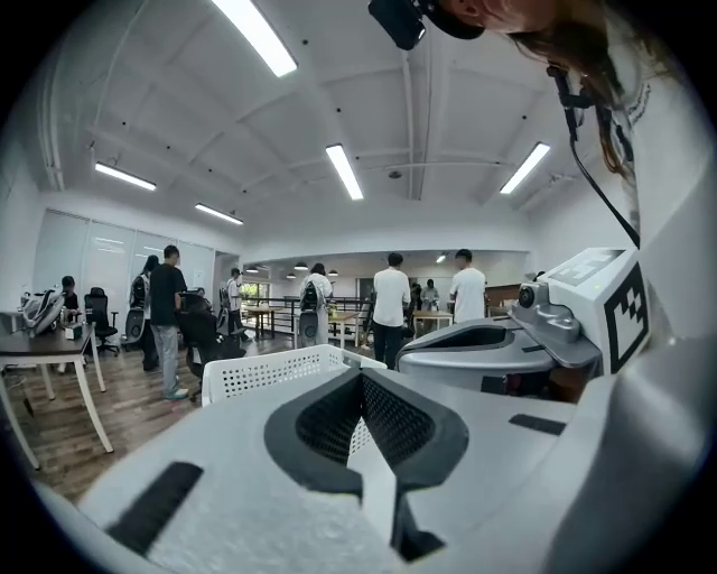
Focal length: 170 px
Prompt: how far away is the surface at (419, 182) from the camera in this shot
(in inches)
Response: 124.6 inches.

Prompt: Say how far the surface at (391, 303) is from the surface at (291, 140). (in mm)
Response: 3301 millimeters.

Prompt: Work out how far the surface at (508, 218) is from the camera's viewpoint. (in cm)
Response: 325.1 centimeters.

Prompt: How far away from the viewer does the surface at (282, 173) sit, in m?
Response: 3.208 meters.

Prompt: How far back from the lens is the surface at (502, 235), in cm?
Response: 330.7 centimeters.

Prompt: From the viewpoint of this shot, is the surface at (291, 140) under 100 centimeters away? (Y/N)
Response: N.

